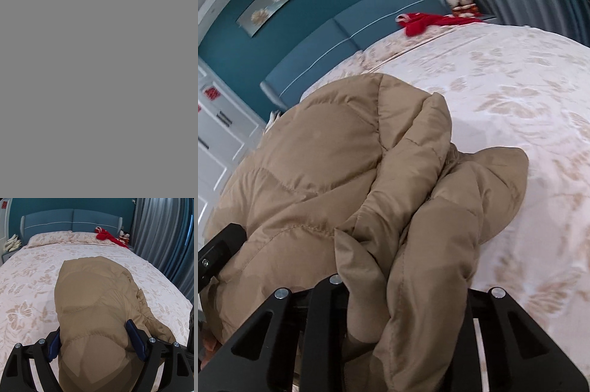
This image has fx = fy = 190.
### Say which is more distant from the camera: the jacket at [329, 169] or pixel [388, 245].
the jacket at [329, 169]

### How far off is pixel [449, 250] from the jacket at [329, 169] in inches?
roughly 3.7 inches

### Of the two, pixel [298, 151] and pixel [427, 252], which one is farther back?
pixel [298, 151]

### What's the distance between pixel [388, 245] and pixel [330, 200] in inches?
roughly 1.9 inches

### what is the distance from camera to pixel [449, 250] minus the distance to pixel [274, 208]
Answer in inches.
roughly -1.4 inches

